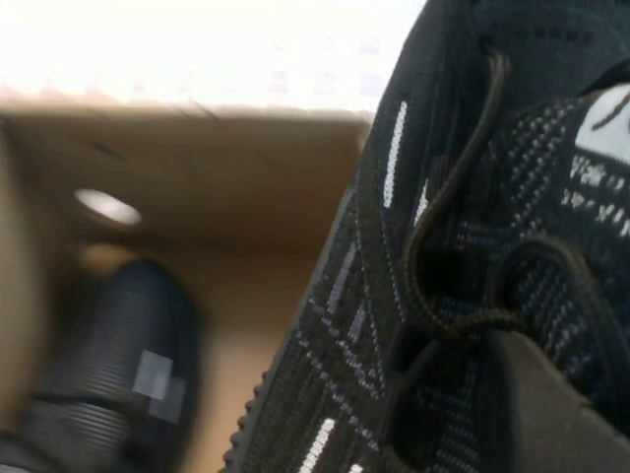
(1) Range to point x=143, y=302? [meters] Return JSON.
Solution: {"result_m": 0.334}
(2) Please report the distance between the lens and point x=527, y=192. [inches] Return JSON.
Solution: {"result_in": 4.3}
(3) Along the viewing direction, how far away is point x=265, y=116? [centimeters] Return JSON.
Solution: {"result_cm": 29.5}
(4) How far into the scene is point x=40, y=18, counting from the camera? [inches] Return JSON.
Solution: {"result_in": 22.0}
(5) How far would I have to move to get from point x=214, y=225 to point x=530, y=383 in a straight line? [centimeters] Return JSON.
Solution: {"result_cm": 31.3}
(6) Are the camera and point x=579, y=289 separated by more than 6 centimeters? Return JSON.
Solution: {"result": true}
